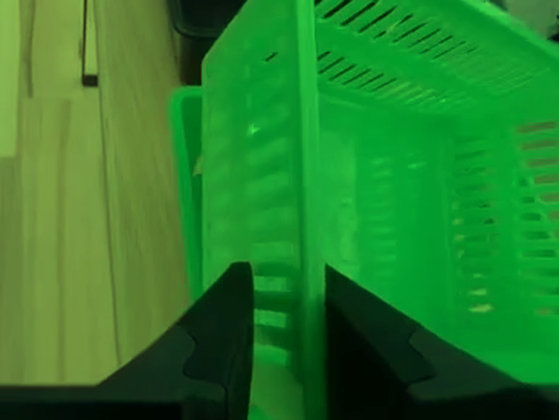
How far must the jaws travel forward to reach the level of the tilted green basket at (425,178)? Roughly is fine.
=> Approx. 11 centimeters.
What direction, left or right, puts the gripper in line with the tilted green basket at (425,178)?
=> I'd say right.
